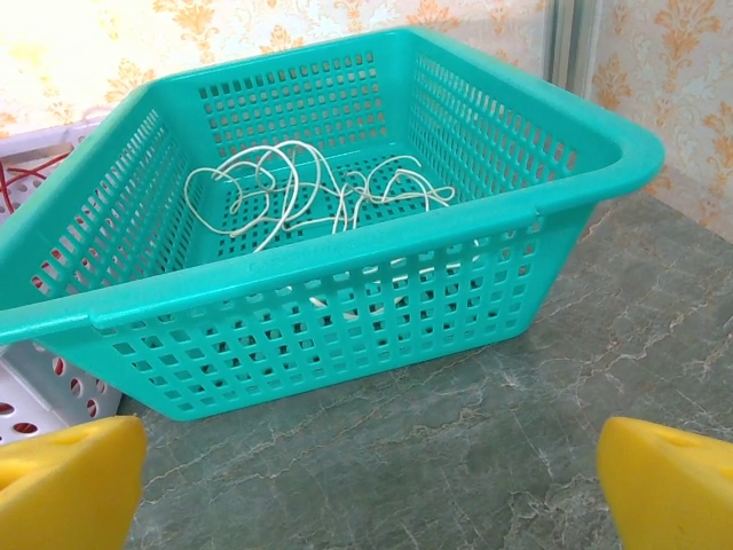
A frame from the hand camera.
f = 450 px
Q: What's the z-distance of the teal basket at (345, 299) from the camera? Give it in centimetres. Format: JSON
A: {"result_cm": 16.7}
